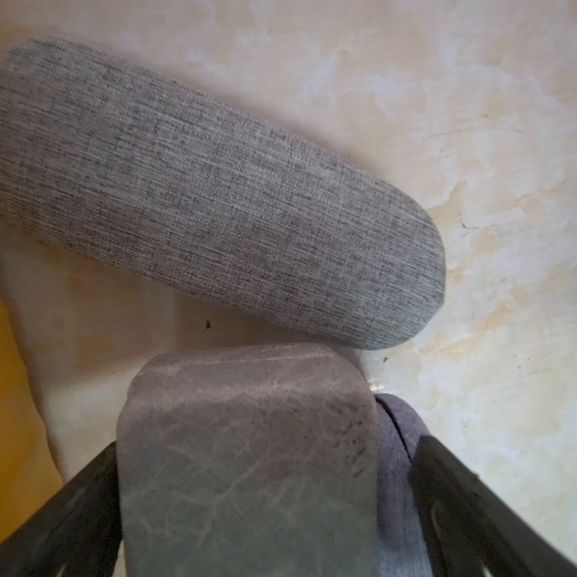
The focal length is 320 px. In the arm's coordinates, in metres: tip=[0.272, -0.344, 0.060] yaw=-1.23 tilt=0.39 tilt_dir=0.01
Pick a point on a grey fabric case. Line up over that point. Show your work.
Grey fabric case: at (202, 199)
Where the gripper would land: (252, 390)
Error right in the image ~ -0.017 m
Error up in the image ~ 0.072 m
Image right, in the arm's axes = (cos(yaw), sin(yaw)) = (cos(-1.23), sin(-1.23)) = (0.334, -0.942)
Image up, in the arm's axes = (-sin(yaw), cos(yaw)) = (0.942, 0.334)
Move = error right * image right + error up * image up = -0.017 * (0.334, -0.942) + 0.072 * (0.942, 0.334) = (0.062, 0.040) m
Goal = tip + move = (0.272, -0.344) + (0.062, 0.040) = (0.334, -0.304) m
Length of the move = sqrt(0.062**2 + 0.040**2) = 0.074 m
Lined up before the move (within 0.02 m)? 0.074 >= 0.02, so no
